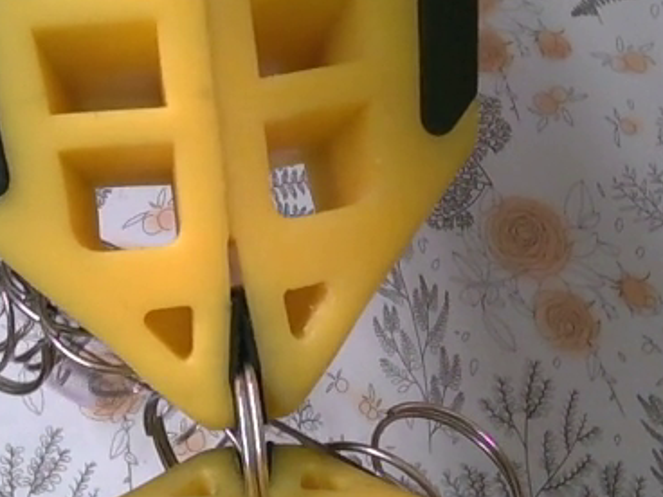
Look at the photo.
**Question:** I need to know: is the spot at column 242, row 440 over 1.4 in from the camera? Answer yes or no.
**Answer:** Yes.

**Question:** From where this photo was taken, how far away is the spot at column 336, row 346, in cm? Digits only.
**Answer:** 7.6

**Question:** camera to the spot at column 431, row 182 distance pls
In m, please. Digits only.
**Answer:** 0.071

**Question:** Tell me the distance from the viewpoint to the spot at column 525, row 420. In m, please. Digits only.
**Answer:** 0.306

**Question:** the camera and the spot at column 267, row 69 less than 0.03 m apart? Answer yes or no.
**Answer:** No.

